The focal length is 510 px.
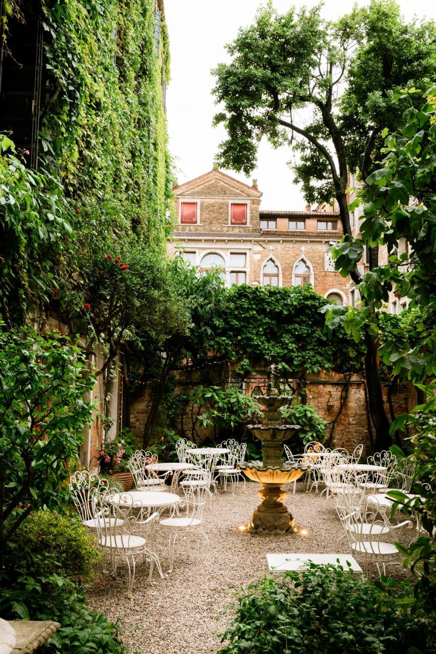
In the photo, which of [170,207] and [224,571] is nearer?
[224,571]

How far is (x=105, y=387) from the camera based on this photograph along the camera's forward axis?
8320 mm

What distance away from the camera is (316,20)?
11078 millimetres

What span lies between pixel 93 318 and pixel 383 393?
782cm

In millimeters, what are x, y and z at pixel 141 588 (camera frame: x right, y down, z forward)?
(-708, 2410, 4746)

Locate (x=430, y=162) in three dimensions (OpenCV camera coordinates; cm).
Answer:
(99, -76, 238)

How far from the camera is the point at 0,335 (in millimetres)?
3250

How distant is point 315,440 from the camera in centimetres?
1110

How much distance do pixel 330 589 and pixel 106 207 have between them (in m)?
5.14

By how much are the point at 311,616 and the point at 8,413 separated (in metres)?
2.05

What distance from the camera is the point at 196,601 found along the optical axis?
445 centimetres

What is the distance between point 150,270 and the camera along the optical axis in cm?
720

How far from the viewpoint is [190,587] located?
4.79 meters

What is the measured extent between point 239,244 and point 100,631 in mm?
21209

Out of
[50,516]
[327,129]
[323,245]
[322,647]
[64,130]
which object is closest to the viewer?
[322,647]

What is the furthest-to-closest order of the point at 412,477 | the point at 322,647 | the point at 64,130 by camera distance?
the point at 64,130, the point at 322,647, the point at 412,477

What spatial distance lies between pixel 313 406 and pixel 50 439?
942cm

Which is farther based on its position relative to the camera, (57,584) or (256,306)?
(256,306)

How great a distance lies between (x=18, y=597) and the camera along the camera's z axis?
298 cm

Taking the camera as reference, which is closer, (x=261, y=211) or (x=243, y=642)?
(x=243, y=642)

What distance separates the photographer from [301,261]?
23719 mm

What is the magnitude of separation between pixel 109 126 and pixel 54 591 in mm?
6179

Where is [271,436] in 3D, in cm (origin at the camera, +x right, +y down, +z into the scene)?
(73, 150, 706)
